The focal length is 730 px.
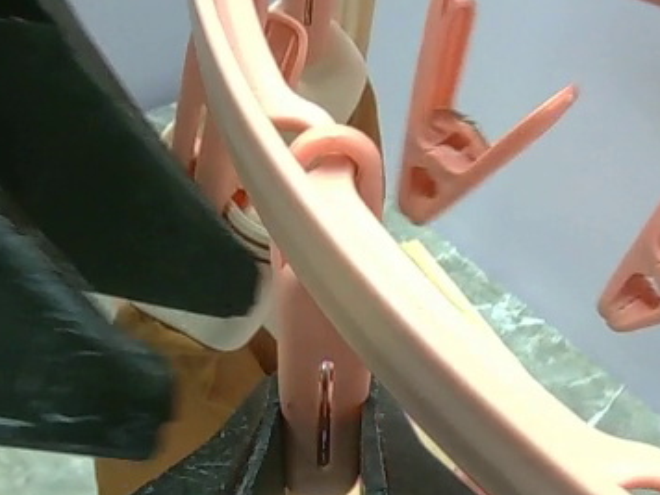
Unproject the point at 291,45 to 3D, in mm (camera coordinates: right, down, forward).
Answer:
(-8, -41, 151)

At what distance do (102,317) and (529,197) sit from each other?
54.6cm

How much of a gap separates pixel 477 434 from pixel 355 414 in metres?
0.049

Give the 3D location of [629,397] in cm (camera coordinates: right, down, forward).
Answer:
(24.0, 12.0, 56.7)

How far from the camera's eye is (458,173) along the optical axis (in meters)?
0.163

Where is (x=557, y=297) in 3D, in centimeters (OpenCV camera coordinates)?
(19.2, 4.3, 61.0)

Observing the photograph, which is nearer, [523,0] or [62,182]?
[62,182]

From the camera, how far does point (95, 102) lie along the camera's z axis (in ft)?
0.457

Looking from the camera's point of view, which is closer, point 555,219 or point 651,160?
point 651,160

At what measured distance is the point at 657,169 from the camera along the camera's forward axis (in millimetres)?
506

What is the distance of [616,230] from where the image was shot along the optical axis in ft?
1.794

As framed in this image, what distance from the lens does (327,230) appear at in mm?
87

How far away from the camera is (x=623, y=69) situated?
0.502 m

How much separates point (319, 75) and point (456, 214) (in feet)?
1.725

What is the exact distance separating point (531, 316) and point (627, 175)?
15.4 cm

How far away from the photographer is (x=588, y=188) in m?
0.556

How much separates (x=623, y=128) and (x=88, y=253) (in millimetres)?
458

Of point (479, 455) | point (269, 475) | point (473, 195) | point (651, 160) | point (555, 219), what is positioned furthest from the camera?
point (473, 195)

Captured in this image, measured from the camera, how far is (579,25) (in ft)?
1.690

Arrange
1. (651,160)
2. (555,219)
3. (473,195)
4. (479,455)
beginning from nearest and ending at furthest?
(479,455), (651,160), (555,219), (473,195)

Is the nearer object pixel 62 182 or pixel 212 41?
pixel 212 41

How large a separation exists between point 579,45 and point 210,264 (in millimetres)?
449

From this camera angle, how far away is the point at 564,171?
0.567m
